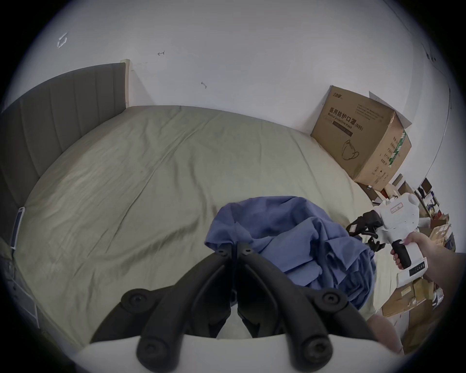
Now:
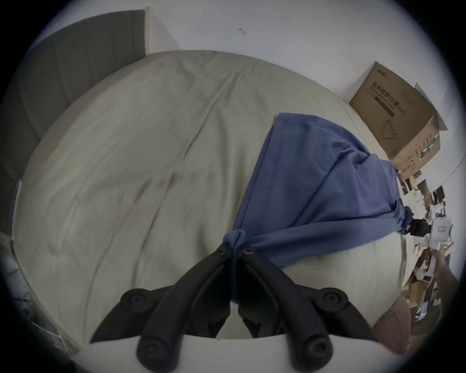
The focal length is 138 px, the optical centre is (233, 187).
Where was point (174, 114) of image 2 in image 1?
[126, 184]
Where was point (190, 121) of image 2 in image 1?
[134, 190]
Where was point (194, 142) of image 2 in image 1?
[134, 206]
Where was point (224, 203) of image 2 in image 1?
[143, 245]
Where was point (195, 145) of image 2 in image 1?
[133, 208]
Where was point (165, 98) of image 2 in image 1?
[124, 168]
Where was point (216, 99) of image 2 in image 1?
[156, 169]
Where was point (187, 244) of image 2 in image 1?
[122, 265]
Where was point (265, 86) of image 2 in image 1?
[205, 145]
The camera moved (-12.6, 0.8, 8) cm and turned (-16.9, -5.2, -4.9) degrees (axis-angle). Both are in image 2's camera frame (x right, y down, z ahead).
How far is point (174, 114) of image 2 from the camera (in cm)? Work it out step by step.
Match in image 1: (126, 184)
Lens distortion: too large to triangulate
Depth by eye ≈ 18.0 cm
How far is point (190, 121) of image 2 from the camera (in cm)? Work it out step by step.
Match in image 1: (134, 190)
Lens distortion: too large to triangulate
Depth by eye ≈ 17.8 cm
